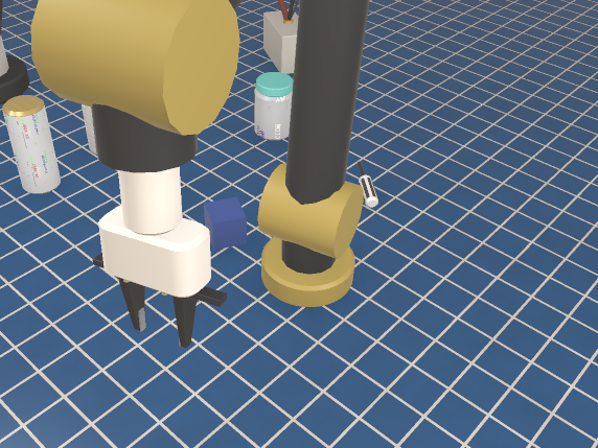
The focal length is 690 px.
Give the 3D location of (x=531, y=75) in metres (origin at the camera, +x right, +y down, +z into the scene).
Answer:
(0.440, -0.281, 1.312)

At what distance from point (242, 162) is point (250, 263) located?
22.8 centimetres

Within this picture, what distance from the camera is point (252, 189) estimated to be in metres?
0.999

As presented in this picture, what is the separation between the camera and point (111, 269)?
50.4cm

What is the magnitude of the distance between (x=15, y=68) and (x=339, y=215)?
0.741 meters

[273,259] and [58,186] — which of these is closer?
[273,259]

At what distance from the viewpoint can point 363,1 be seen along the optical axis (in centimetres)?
63.9

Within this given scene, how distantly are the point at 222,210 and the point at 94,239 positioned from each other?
0.570 feet

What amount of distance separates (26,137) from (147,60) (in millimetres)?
597

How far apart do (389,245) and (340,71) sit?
1.031ft

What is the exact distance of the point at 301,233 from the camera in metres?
0.763

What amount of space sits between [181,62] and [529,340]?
572 millimetres

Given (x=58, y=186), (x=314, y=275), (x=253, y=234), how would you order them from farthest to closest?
(x=58, y=186)
(x=253, y=234)
(x=314, y=275)

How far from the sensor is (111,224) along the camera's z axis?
487 mm

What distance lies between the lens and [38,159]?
3.052 feet

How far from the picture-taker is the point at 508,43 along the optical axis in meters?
1.421

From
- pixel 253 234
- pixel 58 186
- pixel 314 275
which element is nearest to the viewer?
pixel 314 275

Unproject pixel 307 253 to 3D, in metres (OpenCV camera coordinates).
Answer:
(0.010, 0.034, 0.795)

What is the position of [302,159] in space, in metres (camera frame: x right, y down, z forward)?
(0.004, -0.068, 0.727)

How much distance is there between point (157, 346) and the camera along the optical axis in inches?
30.20

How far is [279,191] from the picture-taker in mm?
765

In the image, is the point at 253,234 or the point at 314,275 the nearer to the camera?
the point at 314,275
